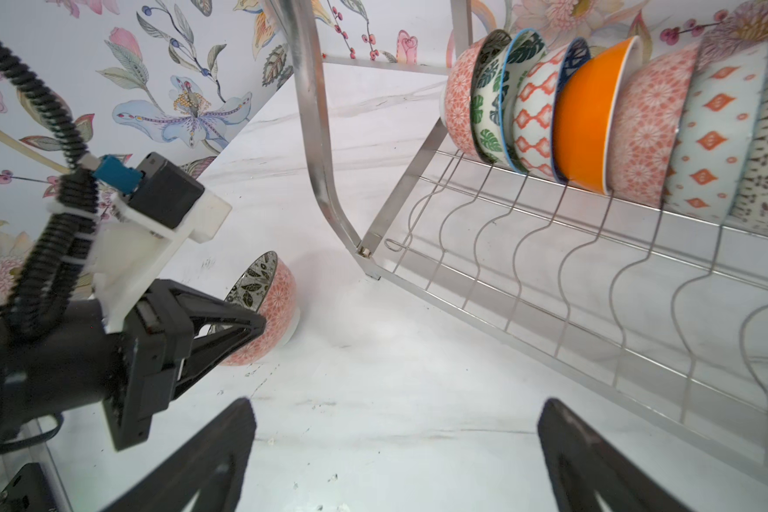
### Looking at the gripper, is the bowl located at (268, 312) off to its left or its right?
left

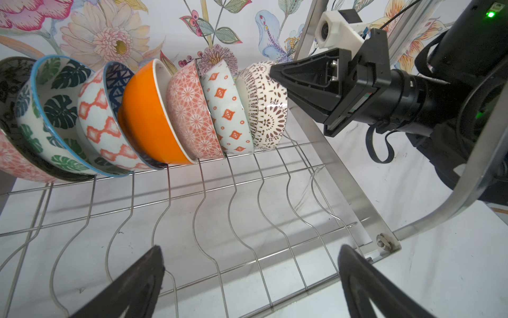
### Looking at the gripper, is the brown-patterned bowl located at (267, 110) off to its left or its right?
right

